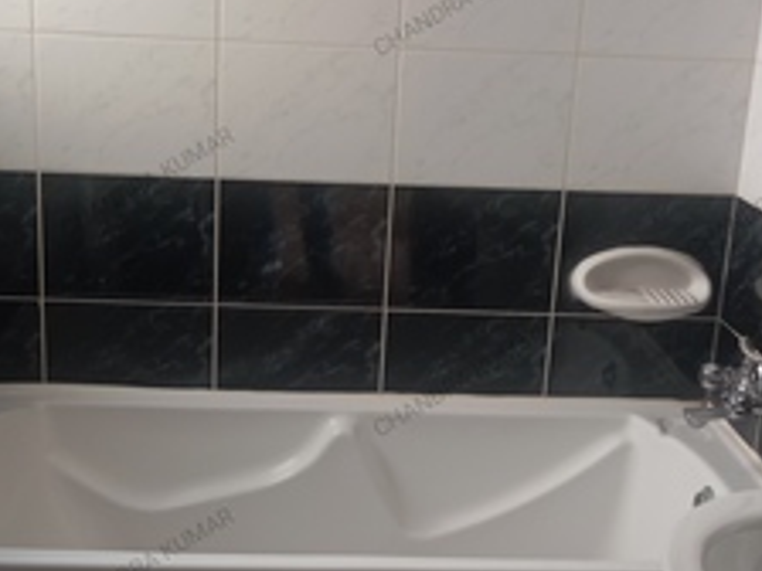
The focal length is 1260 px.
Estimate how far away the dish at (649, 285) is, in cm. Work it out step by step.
Opposite edges: (568, 285), (711, 285)
Real span ≈ 27.0 cm
Apparent span = 711 - 568 = 143 px
Distance = focal length · real span / apparent span = 1260 · 27.0 / 143 = 237.9 cm
